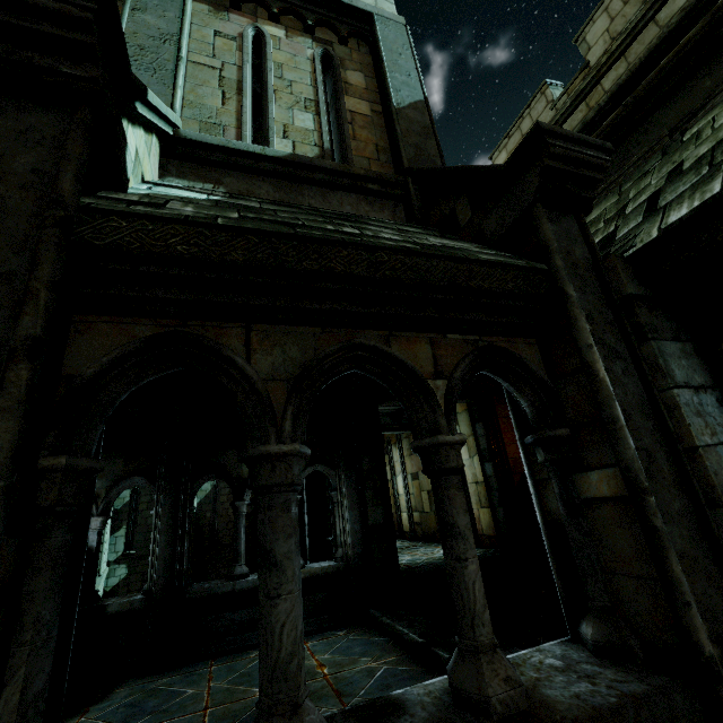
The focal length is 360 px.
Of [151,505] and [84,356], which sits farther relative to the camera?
[151,505]

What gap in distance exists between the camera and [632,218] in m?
2.88

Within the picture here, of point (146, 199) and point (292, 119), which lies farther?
point (292, 119)

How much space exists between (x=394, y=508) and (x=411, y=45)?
44.6ft

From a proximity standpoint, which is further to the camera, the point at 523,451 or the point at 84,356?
the point at 523,451

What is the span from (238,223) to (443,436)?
1.60 metres

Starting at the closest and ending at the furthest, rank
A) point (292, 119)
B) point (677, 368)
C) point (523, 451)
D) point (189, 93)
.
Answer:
1. point (677, 368)
2. point (523, 451)
3. point (189, 93)
4. point (292, 119)

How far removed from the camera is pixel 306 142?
4.45 m

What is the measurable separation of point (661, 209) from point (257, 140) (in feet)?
25.3

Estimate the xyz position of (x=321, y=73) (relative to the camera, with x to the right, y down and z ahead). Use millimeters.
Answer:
(-560, -4014, 5047)

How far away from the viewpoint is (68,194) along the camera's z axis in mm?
1522

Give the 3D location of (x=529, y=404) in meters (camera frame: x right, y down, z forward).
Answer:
(1.18, 0.31, 2.54)

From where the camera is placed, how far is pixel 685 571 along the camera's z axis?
1.83 meters

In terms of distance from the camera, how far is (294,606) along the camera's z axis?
159 centimetres

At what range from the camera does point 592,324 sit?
7.73ft

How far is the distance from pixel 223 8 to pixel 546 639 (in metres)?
9.38

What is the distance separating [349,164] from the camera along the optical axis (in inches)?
176

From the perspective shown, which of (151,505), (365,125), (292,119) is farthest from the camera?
(151,505)

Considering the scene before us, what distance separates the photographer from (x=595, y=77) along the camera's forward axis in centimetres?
745

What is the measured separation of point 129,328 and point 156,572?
5.59 m

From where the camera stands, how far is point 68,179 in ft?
5.06

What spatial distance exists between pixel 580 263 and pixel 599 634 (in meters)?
2.32

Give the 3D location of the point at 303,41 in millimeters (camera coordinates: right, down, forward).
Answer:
(-846, -4658, 5258)
